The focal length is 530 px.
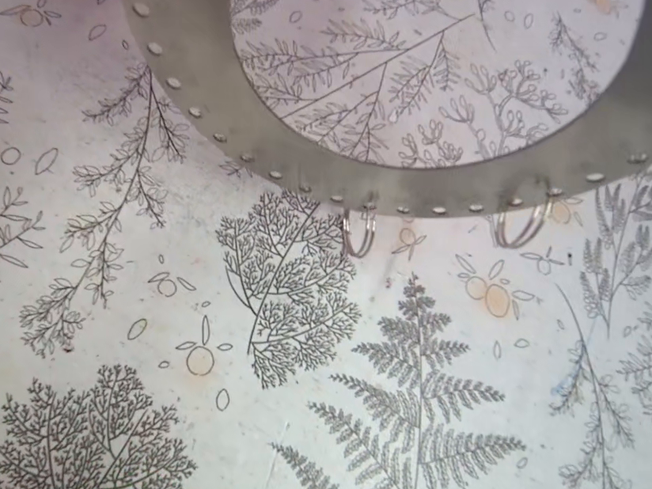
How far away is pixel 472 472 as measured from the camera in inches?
7.53

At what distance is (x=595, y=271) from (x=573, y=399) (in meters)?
0.058

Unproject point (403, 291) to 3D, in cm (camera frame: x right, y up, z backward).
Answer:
(2.8, -1.8, -20.8)

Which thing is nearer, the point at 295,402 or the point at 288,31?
the point at 295,402

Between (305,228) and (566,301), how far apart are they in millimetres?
117

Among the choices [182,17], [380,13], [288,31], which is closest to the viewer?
[182,17]

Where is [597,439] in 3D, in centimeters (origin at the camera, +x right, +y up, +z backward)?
(10.3, -7.2, -21.6)

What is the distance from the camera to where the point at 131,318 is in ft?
0.542

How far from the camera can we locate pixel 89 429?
0.149 metres

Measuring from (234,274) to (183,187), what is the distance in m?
0.035

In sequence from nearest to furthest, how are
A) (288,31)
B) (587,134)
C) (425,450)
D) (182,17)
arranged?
(182,17)
(587,134)
(425,450)
(288,31)

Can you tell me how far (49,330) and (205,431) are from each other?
57 millimetres

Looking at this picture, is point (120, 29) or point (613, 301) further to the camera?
point (613, 301)

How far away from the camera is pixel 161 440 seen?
155 mm

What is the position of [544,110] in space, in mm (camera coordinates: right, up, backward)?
(102, 59, -275)

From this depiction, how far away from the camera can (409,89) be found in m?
0.248

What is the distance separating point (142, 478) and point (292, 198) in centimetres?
10.6

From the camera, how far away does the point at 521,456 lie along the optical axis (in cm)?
20.1

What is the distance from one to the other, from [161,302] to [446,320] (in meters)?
0.108

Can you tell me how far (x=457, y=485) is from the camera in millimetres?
187

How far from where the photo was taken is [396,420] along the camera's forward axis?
187mm

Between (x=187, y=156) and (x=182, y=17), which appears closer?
(x=182, y=17)

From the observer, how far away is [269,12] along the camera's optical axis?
0.771 ft
